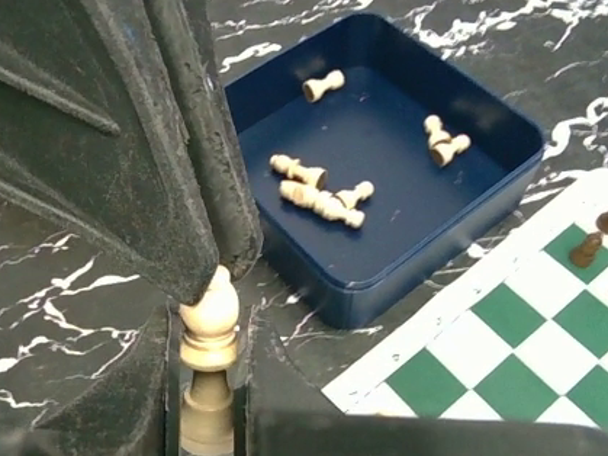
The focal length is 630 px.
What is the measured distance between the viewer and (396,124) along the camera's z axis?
505 millimetres

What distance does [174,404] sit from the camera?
0.279 feet

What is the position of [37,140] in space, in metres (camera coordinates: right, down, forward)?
(-0.053, -0.017, 0.121)

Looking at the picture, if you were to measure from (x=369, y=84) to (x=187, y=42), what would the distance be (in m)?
0.416

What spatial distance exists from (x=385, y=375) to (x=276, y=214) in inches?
5.46

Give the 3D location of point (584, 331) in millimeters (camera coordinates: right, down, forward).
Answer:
(174, 65, 408)

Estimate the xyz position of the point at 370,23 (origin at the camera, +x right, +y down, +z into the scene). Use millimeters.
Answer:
(50, -158, 499)

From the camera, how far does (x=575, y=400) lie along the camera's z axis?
0.384m

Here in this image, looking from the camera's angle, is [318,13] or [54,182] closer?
[54,182]

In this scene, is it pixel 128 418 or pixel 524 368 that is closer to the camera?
pixel 128 418

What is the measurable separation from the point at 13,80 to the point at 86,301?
32.7cm

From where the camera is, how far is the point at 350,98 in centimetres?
52.1

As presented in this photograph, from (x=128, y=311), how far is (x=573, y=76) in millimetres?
402

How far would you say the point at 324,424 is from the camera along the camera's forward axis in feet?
0.110

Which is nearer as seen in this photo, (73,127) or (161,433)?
(161,433)

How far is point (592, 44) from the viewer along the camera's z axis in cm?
56.0

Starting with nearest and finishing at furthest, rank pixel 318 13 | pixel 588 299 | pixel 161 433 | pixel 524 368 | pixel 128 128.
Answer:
1. pixel 161 433
2. pixel 128 128
3. pixel 524 368
4. pixel 588 299
5. pixel 318 13

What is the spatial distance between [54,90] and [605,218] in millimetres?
417

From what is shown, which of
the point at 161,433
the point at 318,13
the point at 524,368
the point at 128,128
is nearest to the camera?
the point at 161,433

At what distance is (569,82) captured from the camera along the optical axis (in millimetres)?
534

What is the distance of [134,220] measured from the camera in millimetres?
118

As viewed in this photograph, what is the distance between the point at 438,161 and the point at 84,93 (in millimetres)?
390

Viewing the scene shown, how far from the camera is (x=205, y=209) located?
0.391ft
